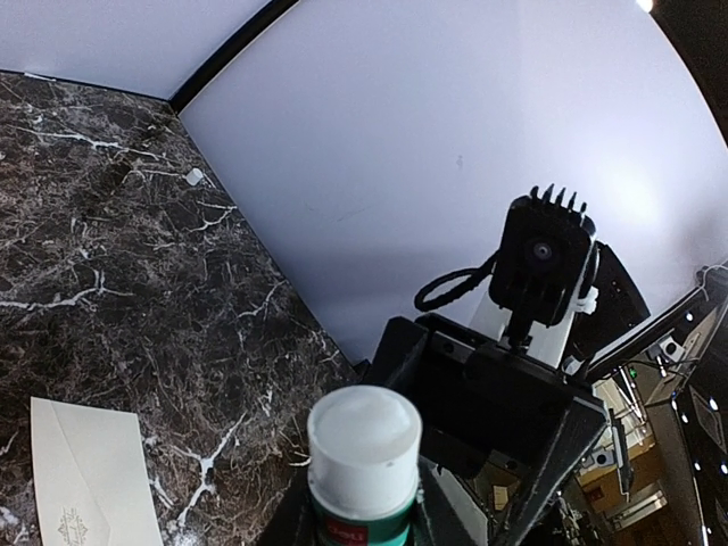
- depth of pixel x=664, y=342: 633 millimeters
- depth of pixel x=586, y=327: 207 millimeters
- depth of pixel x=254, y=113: 765 millimeters
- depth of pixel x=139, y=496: 267 millimeters
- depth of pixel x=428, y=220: 728 millimeters
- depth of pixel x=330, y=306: 813 millimeters
